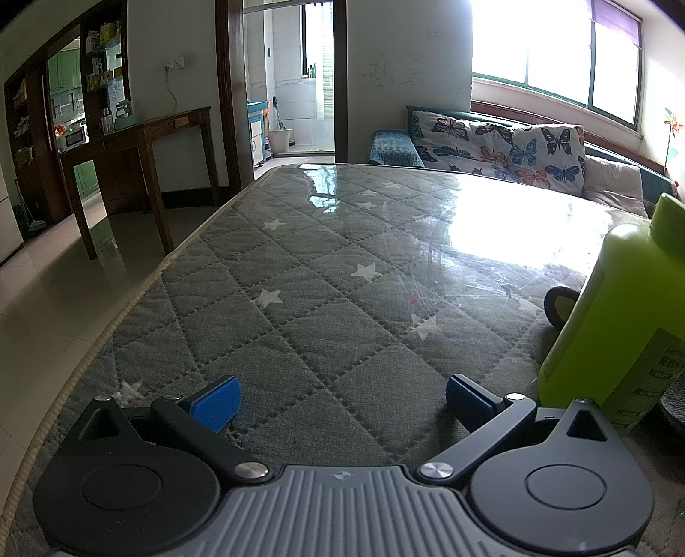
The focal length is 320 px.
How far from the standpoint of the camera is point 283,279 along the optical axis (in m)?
0.231

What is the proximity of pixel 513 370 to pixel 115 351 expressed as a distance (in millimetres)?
248

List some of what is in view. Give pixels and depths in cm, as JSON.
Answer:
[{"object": "big quilted table", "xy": [300, 300], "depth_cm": 21.2}, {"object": "lime-green cleaner bottle", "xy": [615, 317], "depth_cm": 8.4}]

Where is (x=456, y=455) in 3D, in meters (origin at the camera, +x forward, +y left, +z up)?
(0.066, -0.027, -0.037)

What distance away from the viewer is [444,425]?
0.448 ft

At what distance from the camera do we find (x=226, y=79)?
1625mm

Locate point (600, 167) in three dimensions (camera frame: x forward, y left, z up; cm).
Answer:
(139.4, -163.9, 85.5)

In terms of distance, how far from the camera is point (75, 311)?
4.081 ft

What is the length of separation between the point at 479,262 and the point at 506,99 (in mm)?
2639

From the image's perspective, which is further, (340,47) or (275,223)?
(340,47)

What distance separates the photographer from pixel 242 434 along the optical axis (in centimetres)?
13.3

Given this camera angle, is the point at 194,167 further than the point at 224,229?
Yes

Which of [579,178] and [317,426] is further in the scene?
[579,178]

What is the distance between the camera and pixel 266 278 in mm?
233

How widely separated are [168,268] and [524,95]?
9.394 feet

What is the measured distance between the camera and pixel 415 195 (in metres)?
0.382

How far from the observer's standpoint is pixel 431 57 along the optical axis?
143.9 cm

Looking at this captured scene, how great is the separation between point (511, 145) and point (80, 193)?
4.033 metres
